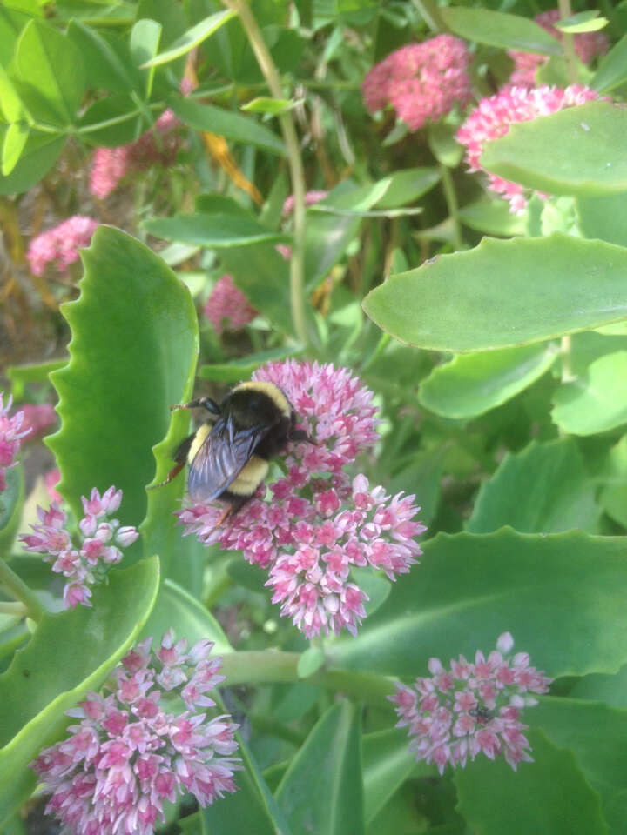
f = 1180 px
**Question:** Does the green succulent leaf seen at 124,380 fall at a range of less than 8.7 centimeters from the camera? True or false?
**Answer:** False

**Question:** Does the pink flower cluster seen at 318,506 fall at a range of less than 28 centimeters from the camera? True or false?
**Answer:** True

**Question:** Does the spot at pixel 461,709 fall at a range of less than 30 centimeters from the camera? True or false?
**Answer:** True

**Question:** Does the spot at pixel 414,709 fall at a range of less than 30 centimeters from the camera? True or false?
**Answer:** True

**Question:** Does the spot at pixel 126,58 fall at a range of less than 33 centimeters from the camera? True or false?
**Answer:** True

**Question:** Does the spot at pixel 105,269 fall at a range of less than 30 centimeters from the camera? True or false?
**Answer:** True

